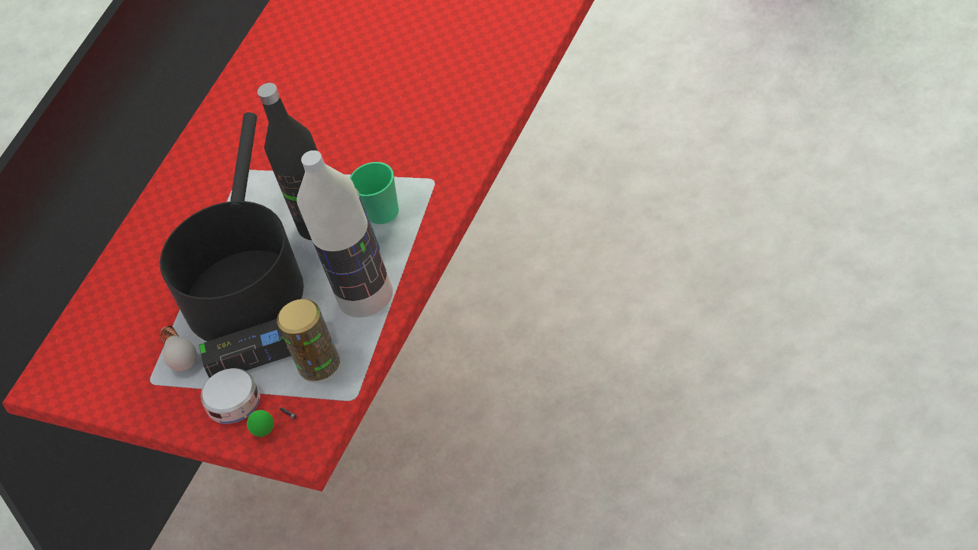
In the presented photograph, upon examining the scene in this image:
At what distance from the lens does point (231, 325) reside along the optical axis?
3.579 metres

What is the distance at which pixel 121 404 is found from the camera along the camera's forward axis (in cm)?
359.0

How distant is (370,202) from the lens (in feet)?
12.046

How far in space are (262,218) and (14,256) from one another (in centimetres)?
43.1

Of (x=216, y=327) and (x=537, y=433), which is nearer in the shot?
(x=216, y=327)

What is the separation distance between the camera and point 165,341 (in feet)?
11.833

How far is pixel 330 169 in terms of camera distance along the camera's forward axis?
134.75 inches

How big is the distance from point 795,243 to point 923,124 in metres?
0.378

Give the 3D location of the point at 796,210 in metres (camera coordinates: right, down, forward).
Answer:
(0.592, -0.124, 4.517)

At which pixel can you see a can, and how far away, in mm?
(308, 340), 3460 mm

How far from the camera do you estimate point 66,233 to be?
3.901 metres

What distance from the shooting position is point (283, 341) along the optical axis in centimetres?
355.1

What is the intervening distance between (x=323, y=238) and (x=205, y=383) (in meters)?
0.291

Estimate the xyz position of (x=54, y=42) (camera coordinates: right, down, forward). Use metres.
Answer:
(-0.987, -0.529, 5.335)

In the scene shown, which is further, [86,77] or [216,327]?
[86,77]

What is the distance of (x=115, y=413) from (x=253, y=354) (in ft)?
0.761

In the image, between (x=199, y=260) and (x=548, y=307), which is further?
(x=548, y=307)

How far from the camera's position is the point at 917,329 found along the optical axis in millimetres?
4265

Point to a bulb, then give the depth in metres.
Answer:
(177, 350), 3.571 metres
